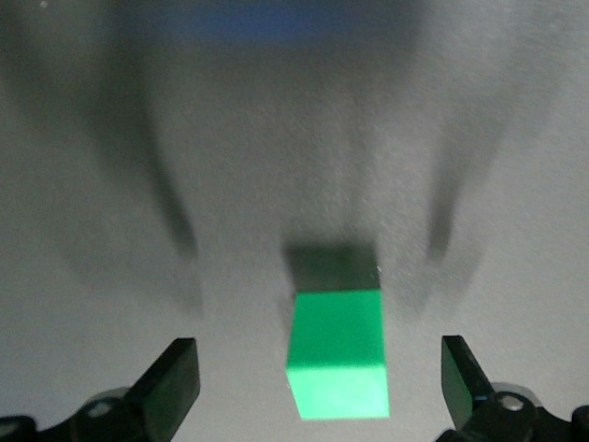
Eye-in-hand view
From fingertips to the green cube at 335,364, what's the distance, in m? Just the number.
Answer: 0.028
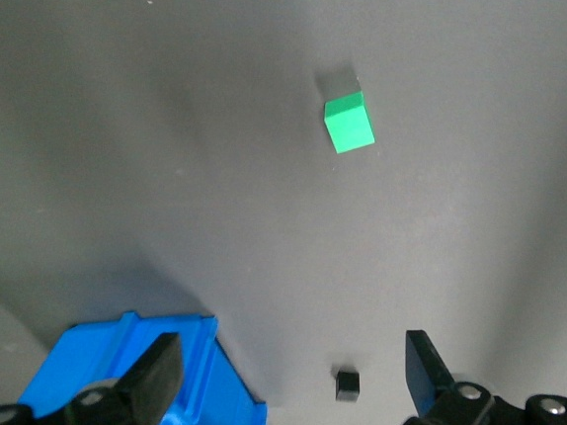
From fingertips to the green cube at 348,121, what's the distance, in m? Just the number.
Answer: 0.217
